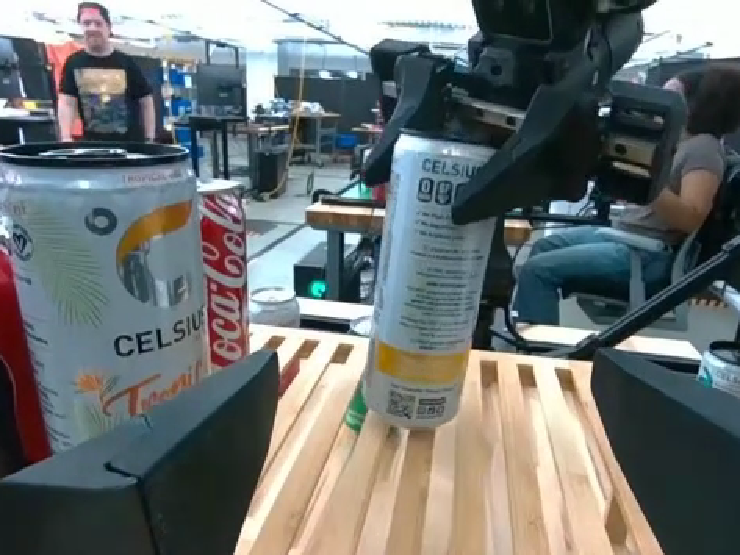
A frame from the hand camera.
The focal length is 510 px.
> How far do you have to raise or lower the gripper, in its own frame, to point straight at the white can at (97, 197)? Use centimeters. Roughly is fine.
Up 3 centimeters
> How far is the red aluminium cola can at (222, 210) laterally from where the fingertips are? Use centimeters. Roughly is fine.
Left 11 centimeters
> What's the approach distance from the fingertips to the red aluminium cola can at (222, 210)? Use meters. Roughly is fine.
0.20 meters
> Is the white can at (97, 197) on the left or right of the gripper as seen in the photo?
Left
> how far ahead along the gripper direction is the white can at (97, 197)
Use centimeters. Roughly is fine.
5 centimeters
